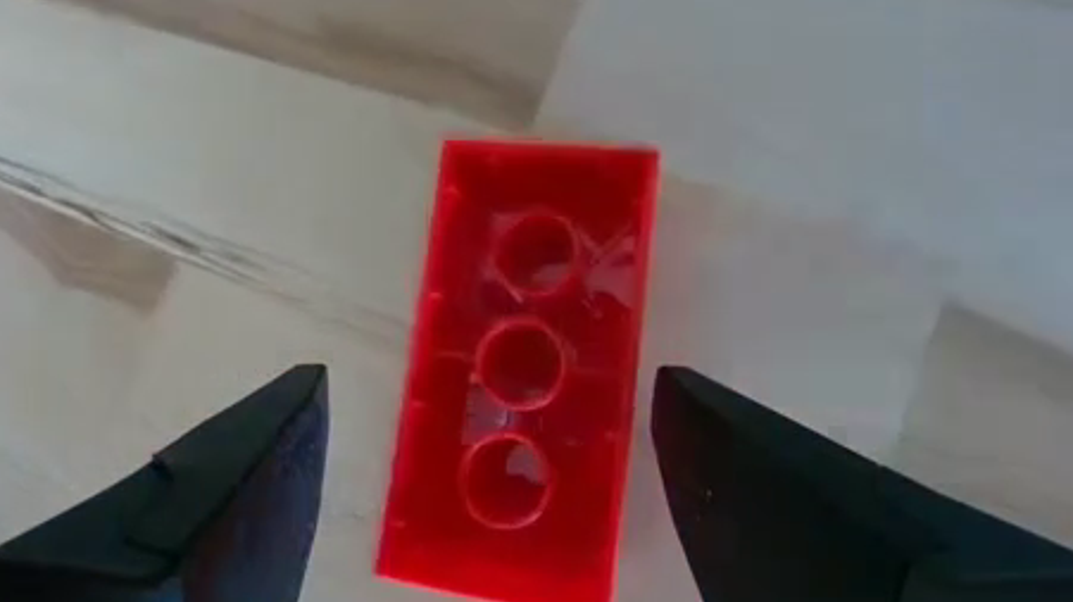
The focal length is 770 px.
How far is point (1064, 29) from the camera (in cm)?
11.5
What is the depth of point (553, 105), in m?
0.134
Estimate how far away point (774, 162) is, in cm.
12.2
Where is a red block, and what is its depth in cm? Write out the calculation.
Position in the image: (505, 503)
Edges: (492, 598), (545, 146)
Apparent size = √((545 - 492)² + (598 - 146)²) = 455 px
Physical size ≈ 6.2 cm
Depth = focal length · physical size / apparent size = 770 · 6.2 / 455 = 10.5 cm
